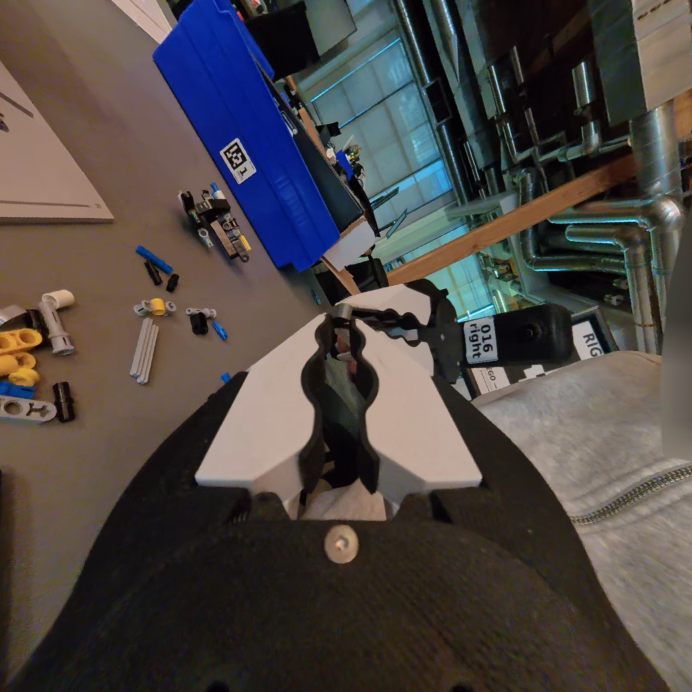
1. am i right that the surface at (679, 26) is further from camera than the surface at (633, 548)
Yep.
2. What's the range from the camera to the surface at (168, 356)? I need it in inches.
7.1
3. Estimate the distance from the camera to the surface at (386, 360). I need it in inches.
4.0
